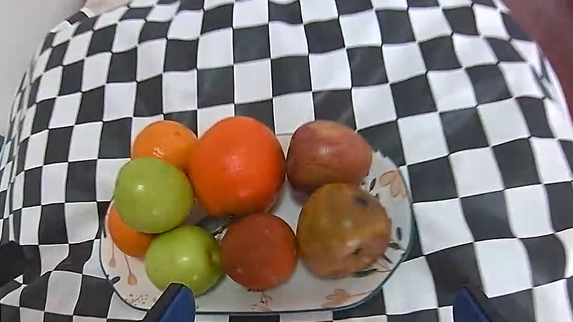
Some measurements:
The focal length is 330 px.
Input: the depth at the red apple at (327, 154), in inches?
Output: 9.5
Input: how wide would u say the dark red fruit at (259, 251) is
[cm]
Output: 5.6
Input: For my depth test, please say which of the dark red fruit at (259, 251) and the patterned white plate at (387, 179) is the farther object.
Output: patterned white plate
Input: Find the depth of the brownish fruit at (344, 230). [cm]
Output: 21.1
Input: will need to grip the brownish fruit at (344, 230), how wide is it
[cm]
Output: 6.5
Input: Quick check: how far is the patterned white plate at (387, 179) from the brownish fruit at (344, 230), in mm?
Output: 85
